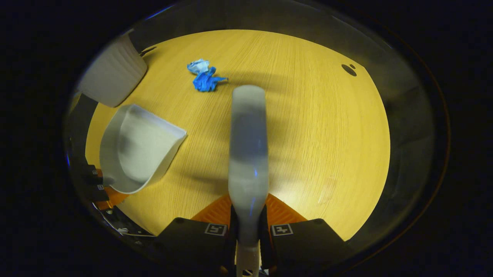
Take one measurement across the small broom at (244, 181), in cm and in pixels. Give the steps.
Actual size ~ 3.5 cm
Opposite edges: (228, 181), (268, 181)
Size in the image = 268 - 228 = 40 px
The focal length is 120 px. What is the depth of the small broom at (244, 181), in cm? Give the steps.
Depth = focal length * actual size / size in the image = 120 * 3.5 / 40 = 10.5 cm
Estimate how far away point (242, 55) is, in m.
0.22
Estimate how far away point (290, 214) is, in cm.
8.7
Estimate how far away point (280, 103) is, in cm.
19.6
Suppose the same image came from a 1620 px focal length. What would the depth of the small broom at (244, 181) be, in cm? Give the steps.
Depth = focal length * actual size / size in the image = 1620 * 3.5 / 40 = 141.8 cm
